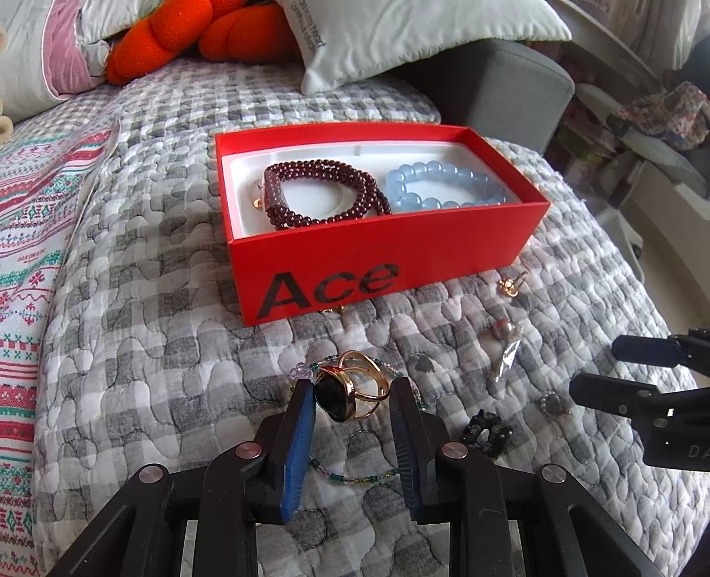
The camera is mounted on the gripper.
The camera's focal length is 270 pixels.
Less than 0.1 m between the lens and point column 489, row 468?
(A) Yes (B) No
(A)
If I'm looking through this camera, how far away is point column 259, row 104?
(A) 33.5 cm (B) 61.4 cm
(A)
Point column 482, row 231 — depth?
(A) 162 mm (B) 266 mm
(A)
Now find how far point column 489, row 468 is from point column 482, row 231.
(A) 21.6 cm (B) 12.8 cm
(B)
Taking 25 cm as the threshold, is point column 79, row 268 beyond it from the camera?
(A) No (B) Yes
(A)
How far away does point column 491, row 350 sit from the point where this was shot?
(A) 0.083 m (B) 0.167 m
(B)
